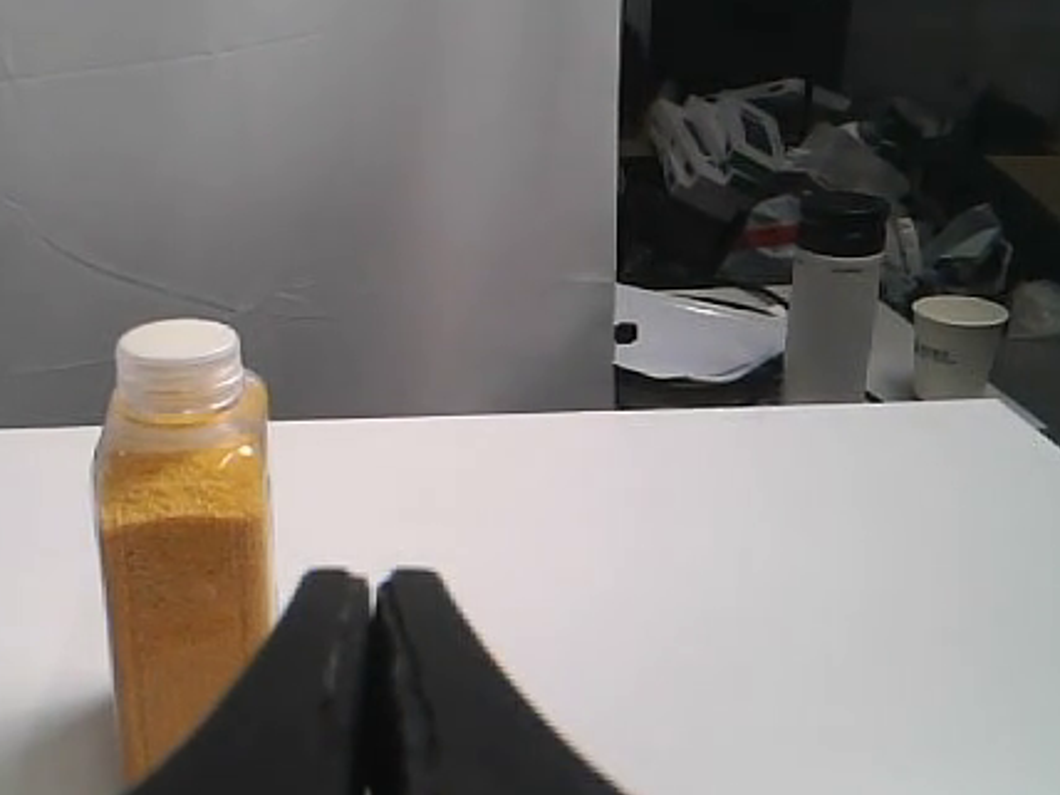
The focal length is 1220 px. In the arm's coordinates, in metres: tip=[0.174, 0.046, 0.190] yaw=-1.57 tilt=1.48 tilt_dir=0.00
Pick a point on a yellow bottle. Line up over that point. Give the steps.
Yellow bottle: pixel (182, 543)
Spot straight below the gripper: below the picture
Offset right in the picture ≈ -0.054 m
Offset up in the picture ≈ 0.222 m
Picture right, in the arm's axes = (cos(yaw), sin(yaw)) = (cos(-1.57), sin(-1.57)) = (0.001, -1.000)
Picture up, in the arm's axes = (-sin(yaw), cos(yaw)) = (1.000, 0.001)
Move = offset right × picture right + offset up × picture up = -0.054 × (0.001, -1.000) + 0.222 × (1.000, 0.001) = (0.222, 0.054) m
Target = tip + move = (0.174, 0.046) + (0.222, 0.054) = (0.396, 0.100) m
Length of the move = √(0.222² + 0.054²) = 0.228 m
Lined up to begin with (within 0.02 m)? 0.228 ≥ 0.02, so no
